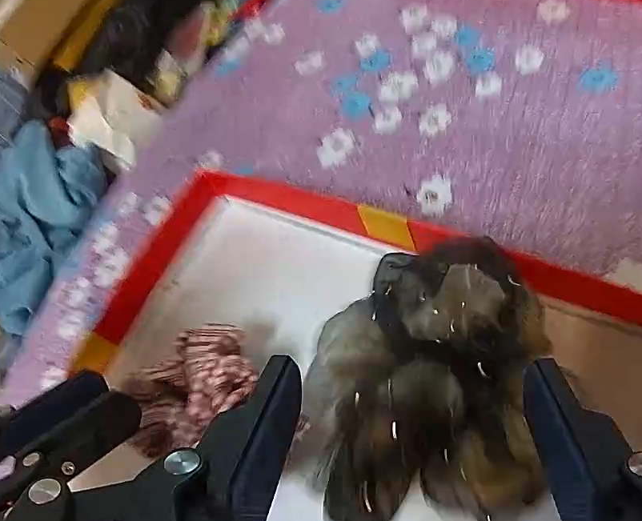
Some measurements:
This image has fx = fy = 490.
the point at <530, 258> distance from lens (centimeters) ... 16.9
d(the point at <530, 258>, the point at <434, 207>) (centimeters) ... 6.7
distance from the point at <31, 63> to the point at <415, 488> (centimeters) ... 100.2
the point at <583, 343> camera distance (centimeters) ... 16.5
